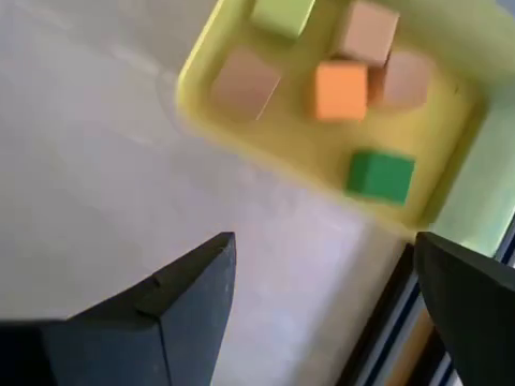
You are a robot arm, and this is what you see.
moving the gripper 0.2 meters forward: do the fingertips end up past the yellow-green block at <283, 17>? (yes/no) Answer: Yes
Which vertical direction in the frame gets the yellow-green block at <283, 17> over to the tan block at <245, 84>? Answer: Down
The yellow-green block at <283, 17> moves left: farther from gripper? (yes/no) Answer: Yes
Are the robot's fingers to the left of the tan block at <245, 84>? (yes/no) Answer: No
